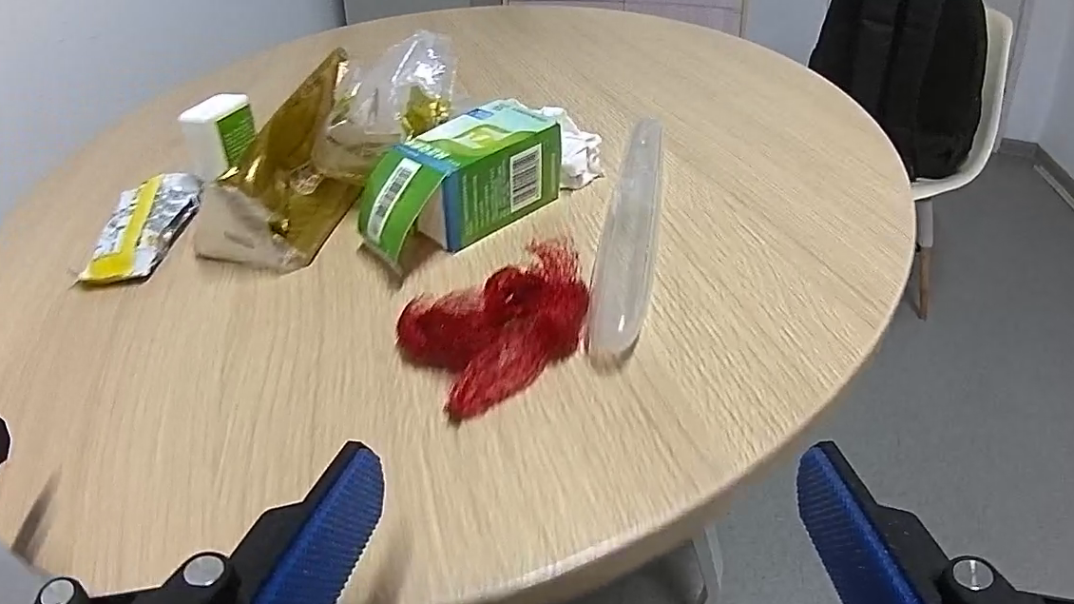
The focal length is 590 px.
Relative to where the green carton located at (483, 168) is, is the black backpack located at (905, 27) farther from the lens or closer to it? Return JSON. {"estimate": "farther"}
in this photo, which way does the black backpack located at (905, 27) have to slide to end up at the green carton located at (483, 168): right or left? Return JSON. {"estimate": "left"}
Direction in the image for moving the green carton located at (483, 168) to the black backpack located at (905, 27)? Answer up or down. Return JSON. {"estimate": "up"}
